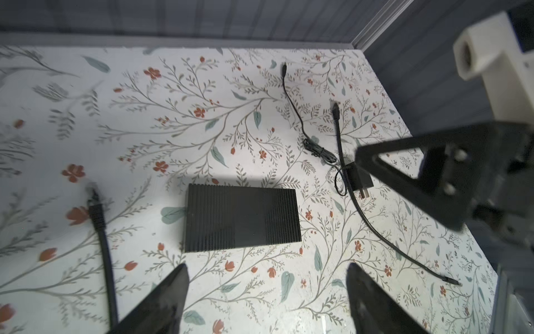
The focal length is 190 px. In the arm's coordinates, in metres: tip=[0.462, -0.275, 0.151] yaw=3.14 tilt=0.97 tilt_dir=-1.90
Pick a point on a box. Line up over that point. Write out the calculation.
Box: at (241, 218)
Spot straight below the gripper: (211, 267)
Offset right in the image ≈ 0.025 m
Offset up in the image ≈ 0.048 m
Image right, in the arm's axes = (cos(yaw), sin(yaw)) = (cos(3.14), sin(3.14)) = (-1.000, 0.002)
Image up, in the arm's axes = (-sin(yaw), cos(yaw)) = (-0.002, -1.000)
Move = offset right × image right + offset up × image up = 0.025 × (-1.000, 0.002) + 0.048 × (-0.002, -1.000) = (-0.025, -0.048) m
Goal = tip + move = (0.462, -0.275) + (-0.025, -0.048) = (0.437, -0.323) m
Length of the move = √((-0.025)² + (-0.048)²) = 0.054 m
Lined up to begin with (within 0.02 m)? 0.054 ≥ 0.02, so no
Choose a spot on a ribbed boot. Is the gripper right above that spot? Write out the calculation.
Ribbed boot: at (97, 216)
Spot straight below the gripper: (211, 267)
Offset right in the image ≈ -0.109 m
Offset up in the image ≈ 0.041 m
Image right, in the arm's axes = (cos(yaw), sin(yaw)) = (cos(3.14), sin(3.14)) = (-1.000, 0.002)
Image up, in the arm's axes = (-sin(yaw), cos(yaw)) = (-0.002, -1.000)
Move = offset right × image right + offset up × image up = -0.109 × (-1.000, 0.002) + 0.041 × (-0.002, -1.000) = (0.109, -0.041) m
Goal = tip + move = (0.462, -0.275) + (0.109, -0.041) = (0.571, -0.316) m
Length of the move = √(0.109² + (-0.041)²) = 0.116 m
Lined up (within 0.02 m)? 0.116 ≥ 0.02, so no
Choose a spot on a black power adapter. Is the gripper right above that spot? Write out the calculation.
Black power adapter: at (356, 179)
Spot straight below the gripper: (211, 267)
Offset right in the image ≈ 0.245 m
Offset up in the image ≈ 0.130 m
Image right, in the arm's axes = (cos(yaw), sin(yaw)) = (cos(3.14), sin(3.14)) = (-1.000, 0.002)
Image up, in the arm's axes = (-sin(yaw), cos(yaw)) = (-0.002, -1.000)
Move = offset right × image right + offset up × image up = 0.245 × (-1.000, 0.002) + 0.130 × (-0.002, -1.000) = (-0.245, -0.130) m
Goal = tip + move = (0.462, -0.275) + (-0.245, -0.130) = (0.217, -0.405) m
Length of the move = √((-0.245)² + (-0.130)²) = 0.277 m
Lined up (within 0.02 m)? 0.277 ≥ 0.02, so no
